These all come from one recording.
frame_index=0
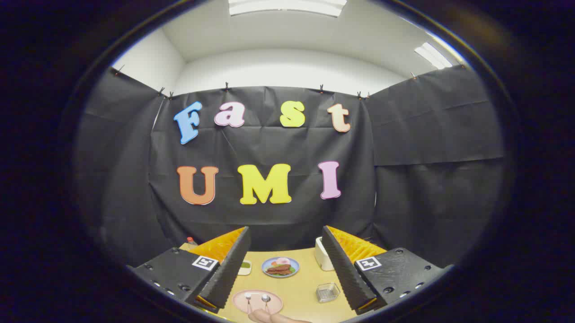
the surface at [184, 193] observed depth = 78.6 cm.
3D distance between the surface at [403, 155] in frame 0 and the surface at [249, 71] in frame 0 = 160.1 cm.
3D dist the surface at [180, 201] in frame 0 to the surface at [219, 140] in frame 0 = 59.3 cm.
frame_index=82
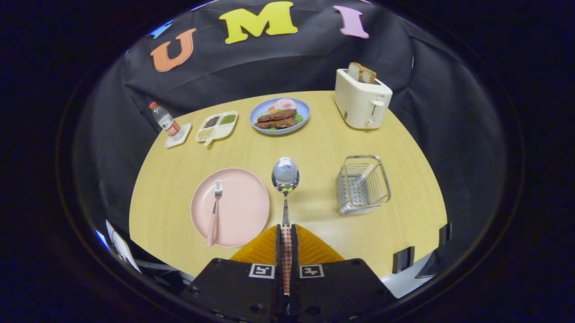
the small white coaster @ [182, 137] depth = 45.5 cm.
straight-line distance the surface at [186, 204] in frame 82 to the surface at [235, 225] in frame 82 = 17.1 cm.
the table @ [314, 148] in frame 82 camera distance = 38.9 cm.
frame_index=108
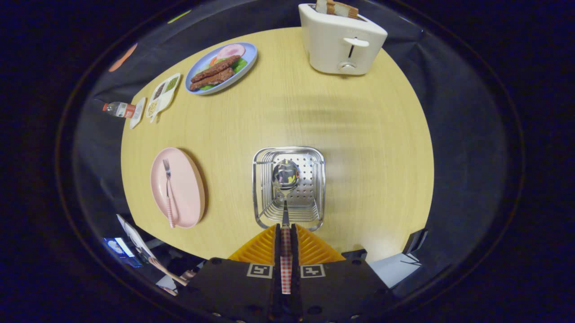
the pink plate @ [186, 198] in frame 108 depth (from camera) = 25.8 cm.
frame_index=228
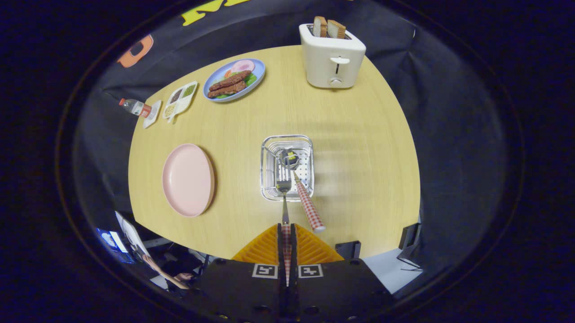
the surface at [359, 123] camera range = 30.9 cm.
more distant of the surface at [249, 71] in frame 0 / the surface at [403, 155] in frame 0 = The surface at [249, 71] in frame 0.
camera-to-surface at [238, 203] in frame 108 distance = 25.5 cm.
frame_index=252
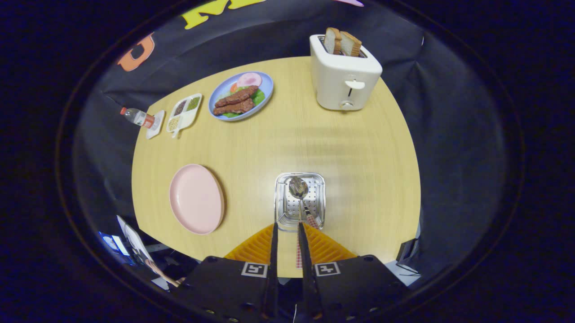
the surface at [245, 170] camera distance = 33.2 cm.
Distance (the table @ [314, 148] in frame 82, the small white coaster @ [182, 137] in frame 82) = 51.9 cm.
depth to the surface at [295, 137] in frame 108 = 24.8 cm.
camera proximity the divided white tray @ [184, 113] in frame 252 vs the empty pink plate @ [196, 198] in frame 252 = The empty pink plate.
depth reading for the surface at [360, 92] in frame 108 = 23.8 cm.
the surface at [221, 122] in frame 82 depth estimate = 47.1 cm.
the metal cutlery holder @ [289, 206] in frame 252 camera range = 29.1 cm.
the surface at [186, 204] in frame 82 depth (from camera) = 30.1 cm.
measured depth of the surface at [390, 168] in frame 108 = 23.4 cm.
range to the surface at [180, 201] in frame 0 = 76.5 cm.
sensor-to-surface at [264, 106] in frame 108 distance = 25.2 cm.
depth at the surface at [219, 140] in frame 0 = 91.7 cm.
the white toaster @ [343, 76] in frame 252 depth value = 19.9 cm.
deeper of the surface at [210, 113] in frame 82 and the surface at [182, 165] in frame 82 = The surface at [210, 113] in frame 82.
